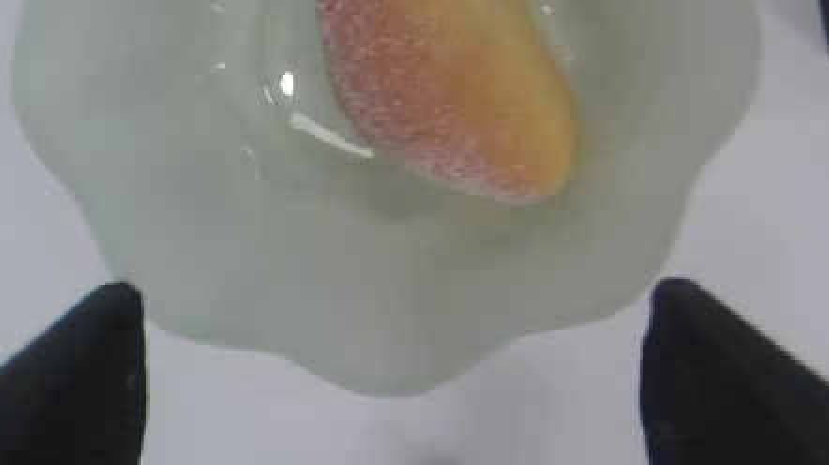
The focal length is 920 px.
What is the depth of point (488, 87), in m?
0.270
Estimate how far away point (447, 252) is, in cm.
31.3
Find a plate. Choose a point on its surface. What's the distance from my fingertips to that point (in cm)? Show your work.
Where the fingertips would meet: at (395, 347), depth ≈ 12.0 cm
Plate: at (150, 210), depth ≈ 29.6 cm
Forward = object depth - fingertip depth = 29.6 - 12.0 = 17.6 cm
Right of the fingertips ≈ -7.5 cm
Down from the fingertips ≈ 0.2 cm
Total distance = √(forward² + right² + down²) = √(17.6² + (-7.5)² + 0.2²) = 19.1 cm
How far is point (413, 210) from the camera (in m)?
0.321
